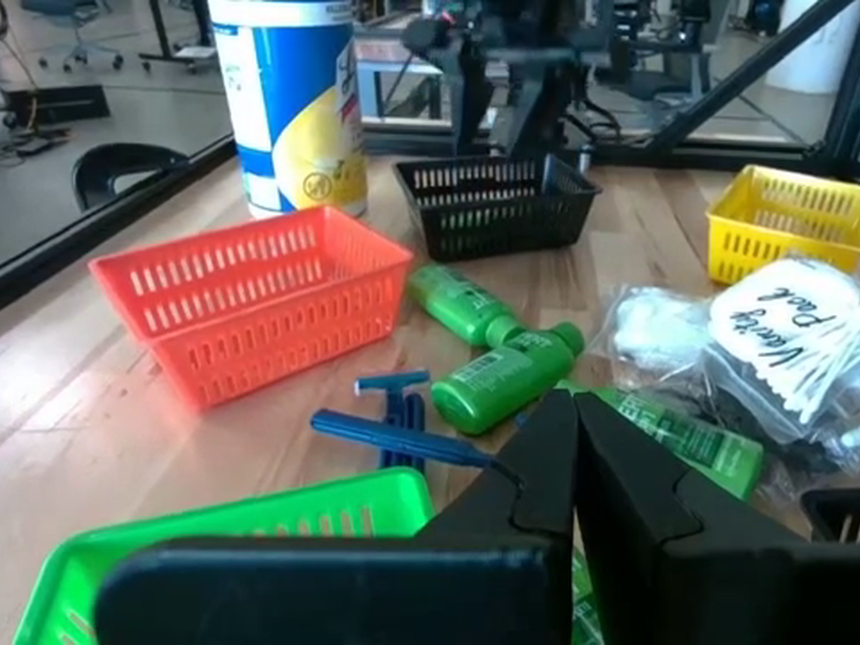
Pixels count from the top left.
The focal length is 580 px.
Width of the black basket @ (497, 205) please. Measure in centimetres. 14.8
ok so the black basket @ (497, 205) and the green Pert bottle @ (726, 455), which one is further away from the camera in this shot black basket
I want to know how far the green Pert bottle @ (726, 455) is from the black basket @ (497, 205). Measure in centimetres. 27.2
